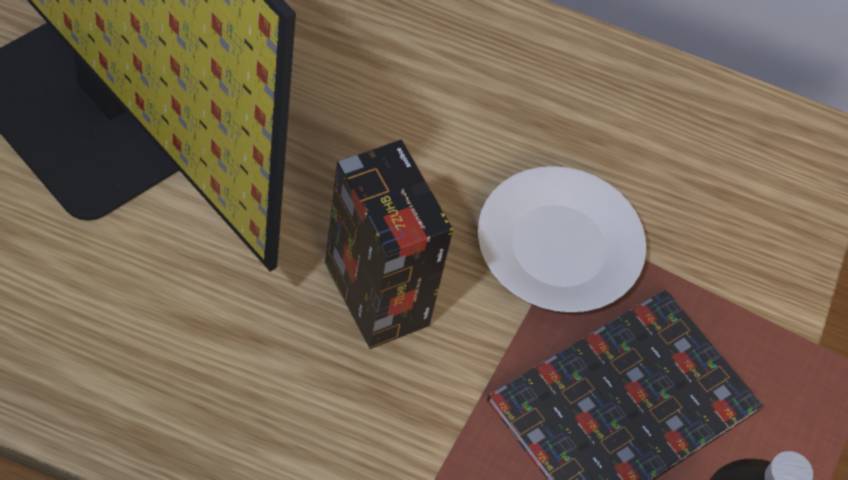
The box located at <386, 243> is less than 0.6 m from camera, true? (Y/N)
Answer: N
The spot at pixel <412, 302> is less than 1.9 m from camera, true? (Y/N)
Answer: Y
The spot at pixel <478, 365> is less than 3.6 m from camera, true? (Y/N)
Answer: Y
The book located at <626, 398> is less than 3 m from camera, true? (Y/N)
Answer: Y
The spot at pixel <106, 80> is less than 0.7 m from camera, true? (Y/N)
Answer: N
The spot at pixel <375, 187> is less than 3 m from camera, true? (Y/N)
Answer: Y
